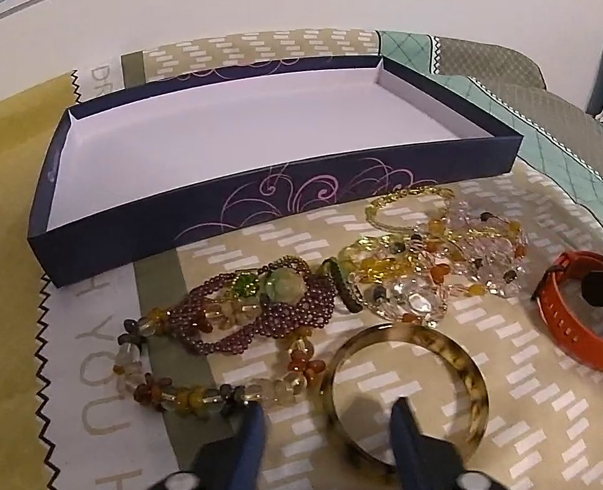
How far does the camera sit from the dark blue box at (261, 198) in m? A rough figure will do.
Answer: Approximately 0.18m
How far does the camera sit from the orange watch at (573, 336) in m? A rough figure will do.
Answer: Approximately 0.14m
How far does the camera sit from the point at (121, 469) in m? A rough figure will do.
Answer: Approximately 0.10m
